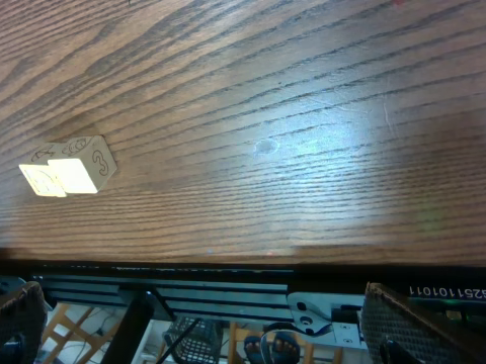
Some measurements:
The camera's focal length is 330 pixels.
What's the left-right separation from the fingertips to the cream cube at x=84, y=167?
3.1 in to the left, more or less.
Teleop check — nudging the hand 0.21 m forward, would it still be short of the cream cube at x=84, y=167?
No
